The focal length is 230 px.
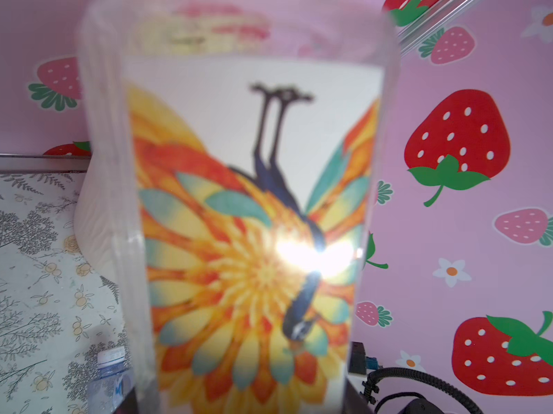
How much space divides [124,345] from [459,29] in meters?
0.822

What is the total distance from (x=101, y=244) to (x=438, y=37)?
72.8 centimetres

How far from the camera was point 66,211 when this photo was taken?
1.057 ft

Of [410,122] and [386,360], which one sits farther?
[386,360]

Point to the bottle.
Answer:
(238, 221)

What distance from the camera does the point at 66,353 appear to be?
26.4 cm

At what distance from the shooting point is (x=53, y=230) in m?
0.301

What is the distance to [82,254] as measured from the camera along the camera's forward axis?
313mm

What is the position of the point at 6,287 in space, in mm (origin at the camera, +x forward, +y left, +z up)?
(242, 339, -94)

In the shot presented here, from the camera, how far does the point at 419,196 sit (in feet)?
1.953

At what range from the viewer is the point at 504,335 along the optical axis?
0.544 meters

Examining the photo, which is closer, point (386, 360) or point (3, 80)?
point (3, 80)

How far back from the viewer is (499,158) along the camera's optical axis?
0.523 metres

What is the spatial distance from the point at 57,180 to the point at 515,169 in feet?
2.691

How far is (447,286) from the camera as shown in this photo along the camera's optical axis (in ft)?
1.919

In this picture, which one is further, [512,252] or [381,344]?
[381,344]

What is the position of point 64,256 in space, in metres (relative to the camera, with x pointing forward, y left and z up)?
(0.299, 0.314, -0.068)

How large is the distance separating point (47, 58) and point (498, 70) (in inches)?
28.75
